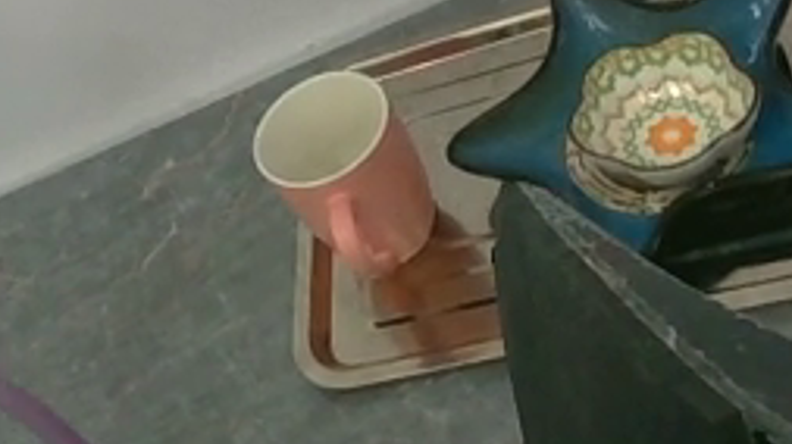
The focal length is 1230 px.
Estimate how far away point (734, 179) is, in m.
0.640
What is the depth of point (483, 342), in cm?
66.1
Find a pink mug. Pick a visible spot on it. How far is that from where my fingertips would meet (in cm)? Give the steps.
Where the fingertips would meet: at (235, 211), depth ≈ 14.9 cm
Pink mug: at (336, 148), depth ≈ 72.1 cm
Ahead = object depth − fingertip depth = 72.1 − 14.9 = 57.2 cm
Right of the fingertips ≈ 5.2 cm
Down from the fingertips ≈ 4.3 cm
Distance = √(ahead² + right² + down²) = √(57.2² + 5.2² + 4.3²) = 57.6 cm
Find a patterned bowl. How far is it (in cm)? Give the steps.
Pixel: (671, 107)
Opposite edges: (574, 112), (756, 112)
Span in pixels = 756 − 574 = 182 px
Physical span ≈ 9.8 cm
Distance from the camera = focal length × physical span / span in pixels = 1230 × 9.8 / 182 = 66.2 cm
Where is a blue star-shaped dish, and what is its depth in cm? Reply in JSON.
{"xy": [518, 145], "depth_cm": 70.5}
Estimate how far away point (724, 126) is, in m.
0.646
